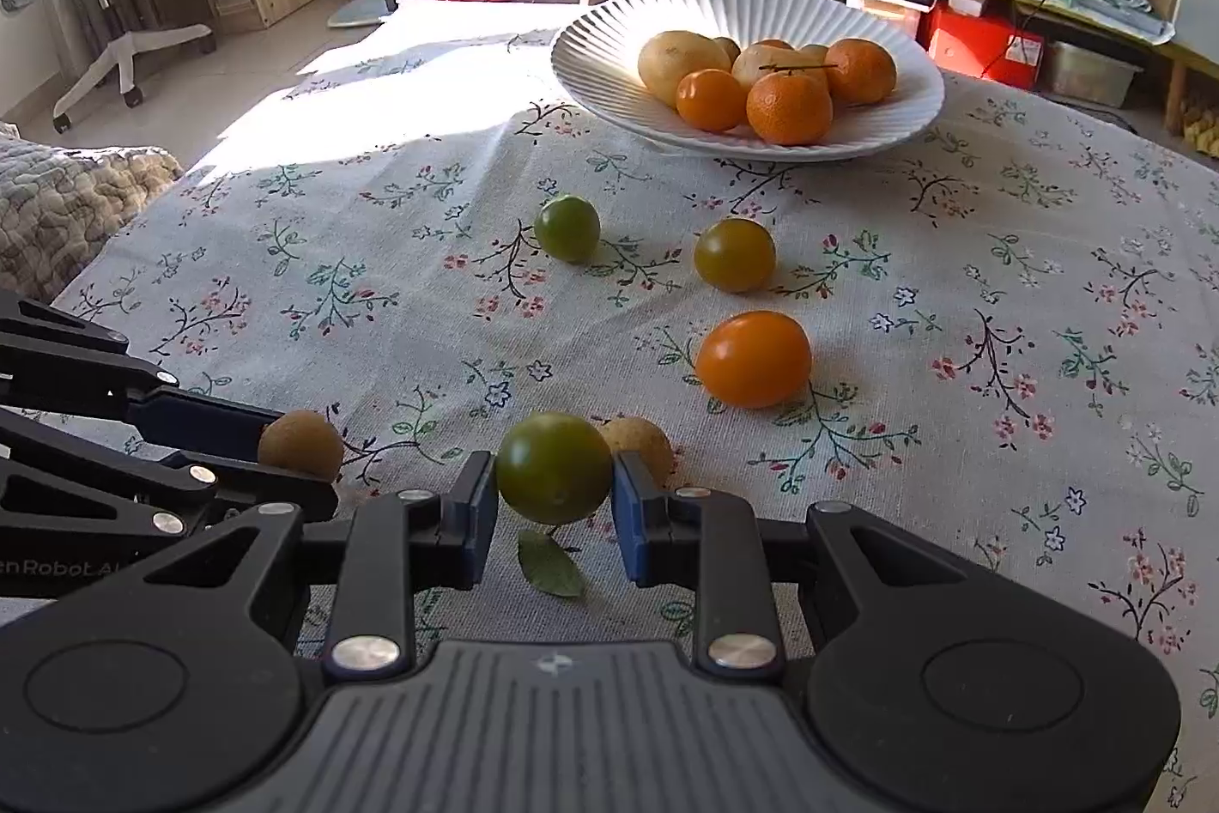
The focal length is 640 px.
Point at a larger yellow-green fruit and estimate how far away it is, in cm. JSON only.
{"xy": [550, 457], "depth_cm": 13.7}
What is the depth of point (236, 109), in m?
1.215
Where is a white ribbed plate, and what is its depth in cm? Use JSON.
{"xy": [593, 57], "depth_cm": 32.6}
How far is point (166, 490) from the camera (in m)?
0.117
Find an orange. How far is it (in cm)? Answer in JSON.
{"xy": [755, 360], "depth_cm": 18.8}
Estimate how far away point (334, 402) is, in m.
0.221
